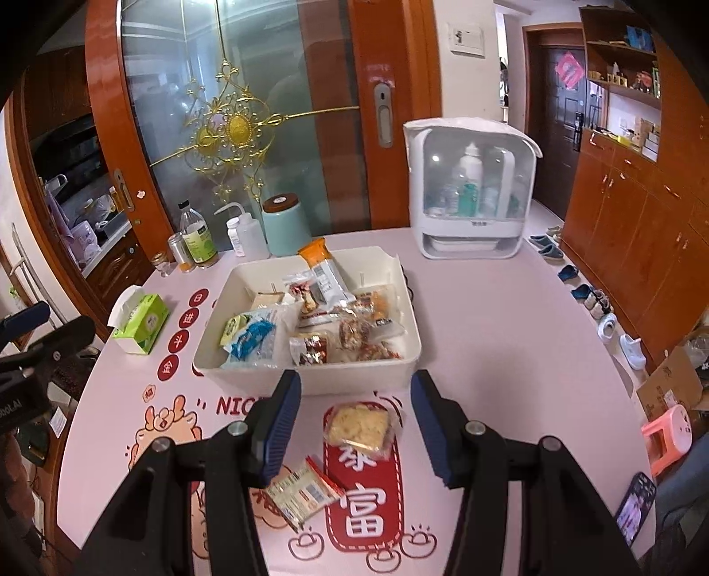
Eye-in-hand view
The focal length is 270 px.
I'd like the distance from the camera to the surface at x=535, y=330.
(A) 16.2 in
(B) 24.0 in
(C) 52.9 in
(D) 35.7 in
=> A
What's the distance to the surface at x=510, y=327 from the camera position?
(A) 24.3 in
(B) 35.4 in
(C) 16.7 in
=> C
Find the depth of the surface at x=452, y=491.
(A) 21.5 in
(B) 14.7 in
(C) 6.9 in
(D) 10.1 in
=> D
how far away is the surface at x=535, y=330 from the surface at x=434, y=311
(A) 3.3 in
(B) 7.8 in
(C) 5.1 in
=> B
